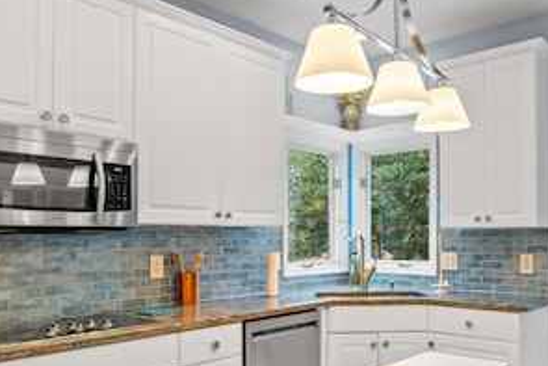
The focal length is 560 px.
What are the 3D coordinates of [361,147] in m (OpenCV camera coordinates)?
(0.76, -0.29, 4.79)

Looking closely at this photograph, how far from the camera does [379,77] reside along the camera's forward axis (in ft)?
6.76

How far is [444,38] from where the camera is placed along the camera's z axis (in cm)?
429

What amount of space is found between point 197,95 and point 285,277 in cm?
157

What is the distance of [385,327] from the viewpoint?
349 centimetres

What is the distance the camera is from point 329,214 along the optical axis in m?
4.73

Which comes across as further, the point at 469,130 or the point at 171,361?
the point at 469,130

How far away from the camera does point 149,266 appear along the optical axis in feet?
10.8

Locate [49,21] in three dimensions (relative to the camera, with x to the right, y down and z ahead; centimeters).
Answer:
(-99, -70, 266)

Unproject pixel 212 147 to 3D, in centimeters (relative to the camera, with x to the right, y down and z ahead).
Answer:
(-34, -19, 333)

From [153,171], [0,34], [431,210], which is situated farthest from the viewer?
[431,210]

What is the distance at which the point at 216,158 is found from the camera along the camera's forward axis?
3.35 m

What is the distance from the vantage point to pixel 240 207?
348cm

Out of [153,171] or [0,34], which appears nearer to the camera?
[0,34]

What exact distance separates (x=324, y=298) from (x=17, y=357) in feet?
6.81

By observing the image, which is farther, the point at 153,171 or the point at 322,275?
the point at 322,275

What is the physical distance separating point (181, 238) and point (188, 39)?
1166 millimetres

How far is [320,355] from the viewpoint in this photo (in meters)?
3.40

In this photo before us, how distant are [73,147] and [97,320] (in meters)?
0.85

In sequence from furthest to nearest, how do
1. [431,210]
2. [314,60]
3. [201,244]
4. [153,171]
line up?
[431,210] → [201,244] → [153,171] → [314,60]

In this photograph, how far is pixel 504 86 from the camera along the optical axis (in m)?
3.57

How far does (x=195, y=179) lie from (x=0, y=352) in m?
1.43

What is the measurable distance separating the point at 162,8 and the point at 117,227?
1.20 metres
